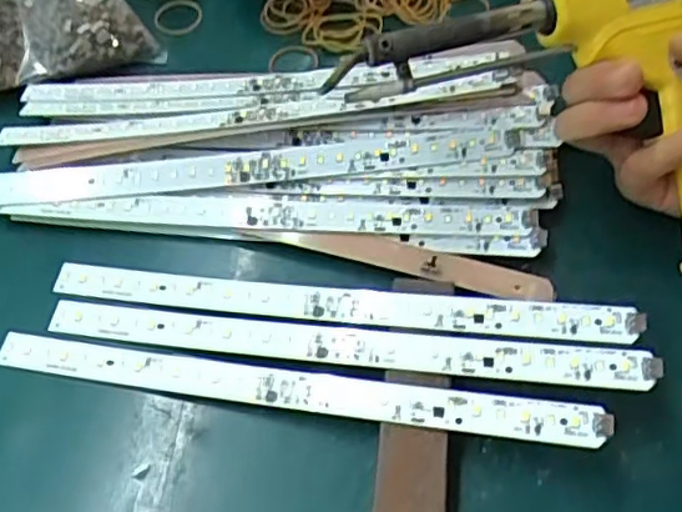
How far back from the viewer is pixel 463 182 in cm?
37.7

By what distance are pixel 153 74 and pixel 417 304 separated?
9.45 inches

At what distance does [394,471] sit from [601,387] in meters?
0.09

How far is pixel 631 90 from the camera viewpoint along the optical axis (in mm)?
311

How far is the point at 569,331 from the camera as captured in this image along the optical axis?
320 mm

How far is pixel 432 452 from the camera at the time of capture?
0.31 metres

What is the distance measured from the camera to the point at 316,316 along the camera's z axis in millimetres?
350

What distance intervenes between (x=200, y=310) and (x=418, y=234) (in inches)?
4.62

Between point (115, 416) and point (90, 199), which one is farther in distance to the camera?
point (90, 199)

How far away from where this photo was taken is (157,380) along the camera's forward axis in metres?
0.34

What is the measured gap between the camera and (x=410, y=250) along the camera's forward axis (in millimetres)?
368

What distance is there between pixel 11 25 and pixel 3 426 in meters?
0.26

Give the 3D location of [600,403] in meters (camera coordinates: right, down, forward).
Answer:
(0.107, 0.061, 0.301)

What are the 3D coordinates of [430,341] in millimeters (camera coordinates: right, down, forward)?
(41, 39, 330)

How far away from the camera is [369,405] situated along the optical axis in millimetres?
319

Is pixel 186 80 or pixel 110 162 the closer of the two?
pixel 110 162

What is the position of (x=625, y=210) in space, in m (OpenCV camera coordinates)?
(0.147, -0.024, 0.377)

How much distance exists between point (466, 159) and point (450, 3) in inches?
5.66

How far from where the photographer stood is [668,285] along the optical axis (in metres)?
0.36

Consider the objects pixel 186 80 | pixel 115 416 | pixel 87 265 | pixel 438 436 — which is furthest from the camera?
pixel 186 80

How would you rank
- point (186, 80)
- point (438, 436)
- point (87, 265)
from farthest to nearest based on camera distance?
point (186, 80)
point (87, 265)
point (438, 436)

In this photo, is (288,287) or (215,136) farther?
(215,136)

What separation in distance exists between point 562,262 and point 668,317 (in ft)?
0.18
